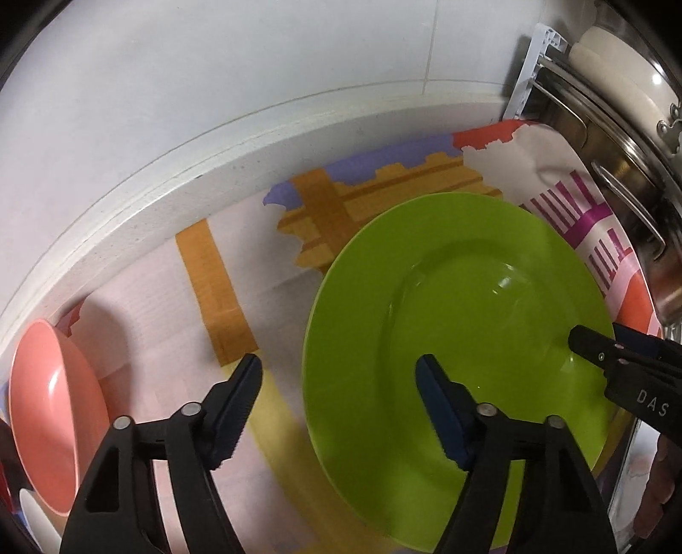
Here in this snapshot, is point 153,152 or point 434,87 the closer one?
point 153,152

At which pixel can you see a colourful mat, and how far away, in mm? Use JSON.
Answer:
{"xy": [140, 341], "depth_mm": 127}

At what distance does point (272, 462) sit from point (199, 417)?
0.196 feet

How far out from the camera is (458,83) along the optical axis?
0.17 meters

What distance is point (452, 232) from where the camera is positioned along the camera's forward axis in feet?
0.47

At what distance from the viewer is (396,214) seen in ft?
0.46

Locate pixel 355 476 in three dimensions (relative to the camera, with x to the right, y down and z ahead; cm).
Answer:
(0.7, 7.8, 9.0)

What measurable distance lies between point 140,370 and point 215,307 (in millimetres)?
66

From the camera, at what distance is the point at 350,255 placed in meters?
0.13

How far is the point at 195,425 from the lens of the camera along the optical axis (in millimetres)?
64

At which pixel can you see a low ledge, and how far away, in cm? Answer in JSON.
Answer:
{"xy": [213, 149], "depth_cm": 13.1}

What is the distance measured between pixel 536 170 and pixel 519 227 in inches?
5.20

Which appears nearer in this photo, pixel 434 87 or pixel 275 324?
pixel 275 324

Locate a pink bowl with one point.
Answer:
[51, 426]

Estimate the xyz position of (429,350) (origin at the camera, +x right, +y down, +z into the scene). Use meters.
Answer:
(0.046, 0.031, 0.126)

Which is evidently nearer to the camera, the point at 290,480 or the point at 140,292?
the point at 290,480

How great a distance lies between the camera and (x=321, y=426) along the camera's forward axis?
98 millimetres

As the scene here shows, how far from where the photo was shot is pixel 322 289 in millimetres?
120

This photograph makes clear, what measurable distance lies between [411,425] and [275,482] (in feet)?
0.24

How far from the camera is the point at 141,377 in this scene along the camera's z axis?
11.9 cm

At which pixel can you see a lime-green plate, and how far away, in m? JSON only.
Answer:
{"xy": [460, 324], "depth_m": 0.132}
